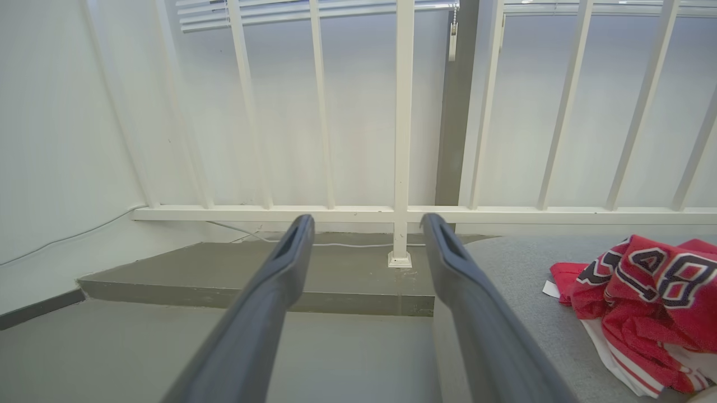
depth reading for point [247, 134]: 100.7 centimetres
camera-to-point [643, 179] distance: 92.4 centimetres
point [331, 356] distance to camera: 65.8 centimetres
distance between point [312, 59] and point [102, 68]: 58.8 centimetres
